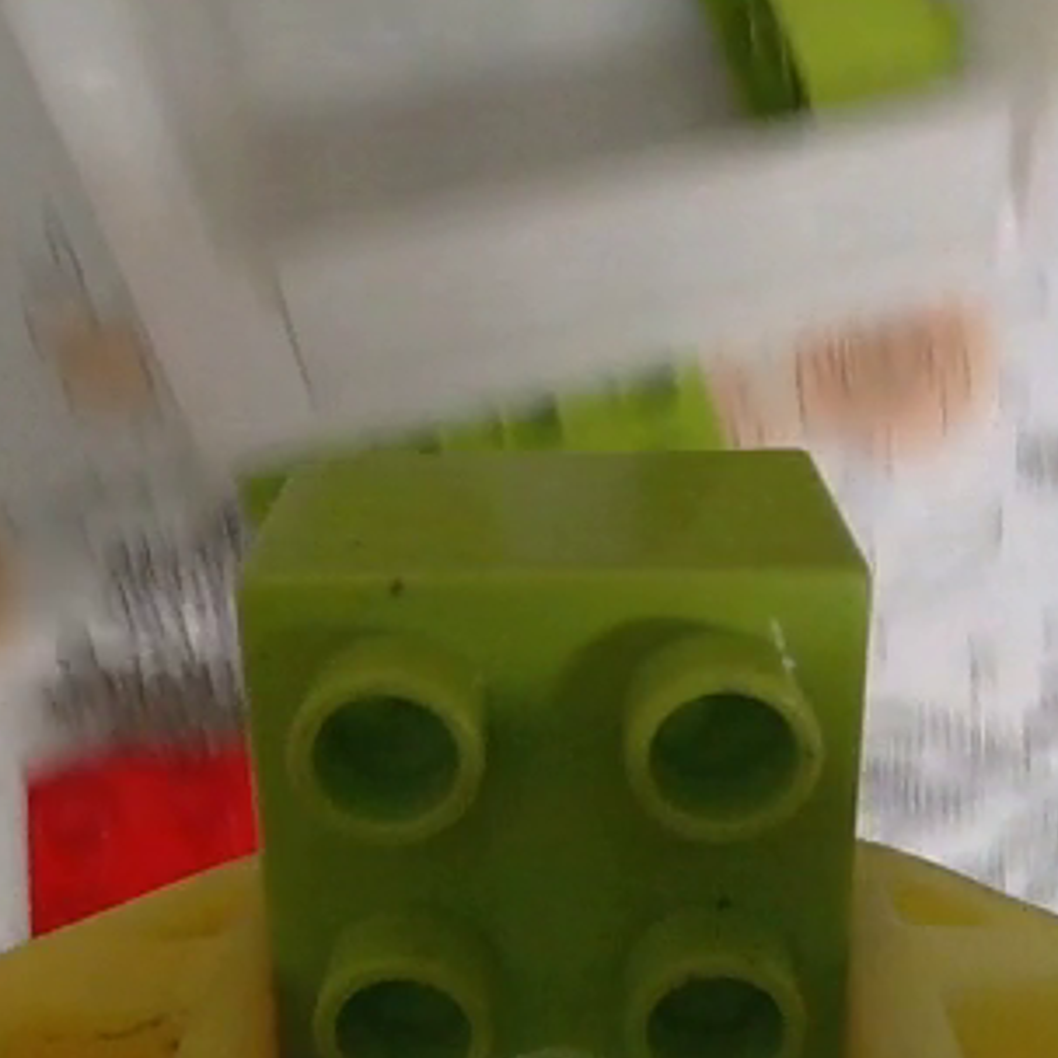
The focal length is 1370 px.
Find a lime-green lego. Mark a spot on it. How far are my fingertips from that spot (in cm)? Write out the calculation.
Where the fingertips would meet: at (568, 922), depth ≈ 9.4 cm
Lime-green lego: at (567, 1014), depth ≈ 7.7 cm
Forward = object depth − fingertip depth = 7.7 − 9.4 = -1.7 cm
Right of the fingertips ≈ 0.0 cm
Down from the fingertips ≈ -0.1 cm
Straight-line distance = √(forward² + right² + down²) = √((-1.7)² + 0.0² + (-0.1)²) = 1.7 cm
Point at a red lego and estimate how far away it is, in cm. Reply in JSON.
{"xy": [130, 822], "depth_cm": 17.4}
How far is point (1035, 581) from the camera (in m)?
0.201
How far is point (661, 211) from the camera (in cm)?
16.2
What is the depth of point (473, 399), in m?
0.171
